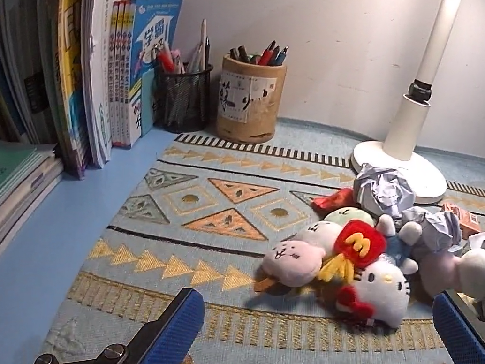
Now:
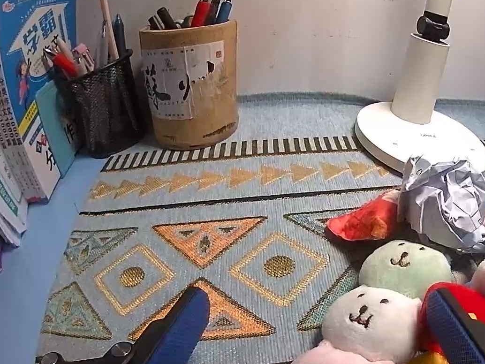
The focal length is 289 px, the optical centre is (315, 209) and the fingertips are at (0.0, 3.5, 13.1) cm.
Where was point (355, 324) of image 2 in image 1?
[310, 230]
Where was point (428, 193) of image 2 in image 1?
[367, 182]
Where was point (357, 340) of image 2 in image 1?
[308, 236]
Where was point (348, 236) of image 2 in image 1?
[323, 205]
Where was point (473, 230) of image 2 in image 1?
[390, 205]
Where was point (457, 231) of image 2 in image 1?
[380, 204]
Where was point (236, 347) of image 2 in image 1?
[244, 242]
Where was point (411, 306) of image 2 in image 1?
[339, 228]
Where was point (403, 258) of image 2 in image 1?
[345, 211]
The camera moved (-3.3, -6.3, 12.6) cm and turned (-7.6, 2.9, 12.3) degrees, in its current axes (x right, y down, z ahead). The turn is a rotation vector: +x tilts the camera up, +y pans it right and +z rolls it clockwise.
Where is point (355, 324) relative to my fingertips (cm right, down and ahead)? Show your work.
Same point in image 1: (310, 230)
Lens distortion: small
Without the rotation = (310, 230) rotated by (7.6, -2.9, -12.3) degrees = (296, 194)
Parallax in y = 194 - 324 = -130 px
Pixels from centre = 194 - 209 = -15 px
Depth = (focal length × move down - pixels from centre × move ahead) / parallax = (289 × (-6.3) - (-15) × 12.6) / (-130) = (-1820.7 - (-189)) / (-130) = -1631.7 / (-130) = 12.6 cm
Right of the camera ≈ 1.9 cm
Down from the camera ≈ 5.3 cm
From the fingertips = (right, down, depth) - fingertips = (1.9, 5.3, 12.6) - (0.0, 3.5, 13.1) = (1.9, 1.8, -0.5) cm
Between the fingers? maybe
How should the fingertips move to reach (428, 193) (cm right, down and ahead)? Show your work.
Same point in image 1: (367, 182)
Lens distortion: small
Without the rotation = (367, 182) rotated by (7.6, -2.9, -12.3) degrees = (342, 134)
Parallax in x = 342 - 428 = -86 px
Pixels from centre = 342 - 315 = 27 px
Depth = (focal length × move right - pixels from centre × move ahead) / parallax = (289 × (-3.3) - 27 × 12.6) / (-86) = (-953.7 - 340.2) / (-86) = -1293.9 / (-86) = 15.0 cm
Right of the camera ≈ 6.2 cm
Down from the camera ≈ -0.9 cm
From the fingertips = (right, down, depth) - fingertips = (6.2, -0.9, 15.0) - (0.0, 3.5, 13.1) = (6.2, -4.4, 1.9) cm
Between the fingers? no
